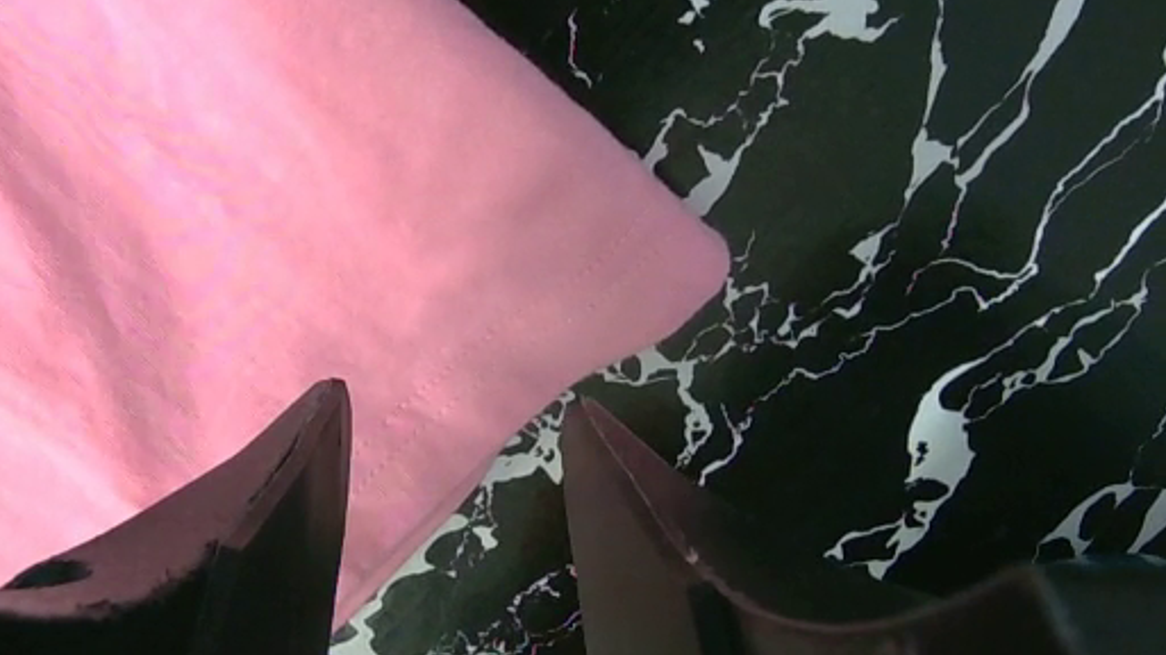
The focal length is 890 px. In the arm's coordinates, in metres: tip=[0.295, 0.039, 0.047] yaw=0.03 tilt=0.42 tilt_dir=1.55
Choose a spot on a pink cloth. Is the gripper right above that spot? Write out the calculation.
Pink cloth: at (114, 148)
Spot straight below the gripper: (447, 344)
Error right in the image ≈ -0.058 m
Error up in the image ≈ 0.040 m
Image right, in the arm's axes = (cos(yaw), sin(yaw)) = (cos(0.03), sin(0.03)) = (1.000, 0.030)
Image up, in the arm's axes = (-sin(yaw), cos(yaw)) = (-0.030, 1.000)
Move = error right × image right + error up × image up = -0.058 × (1.000, 0.030) + 0.040 × (-0.030, 1.000) = (-0.059, 0.038) m
Target = tip + move = (0.295, 0.039) + (-0.059, 0.038) = (0.236, 0.077) m
Distance to move = √((-0.059)² + 0.038²) = 0.070 m
Lined up (within 0.02 m)? 0.070 ≥ 0.02, so no
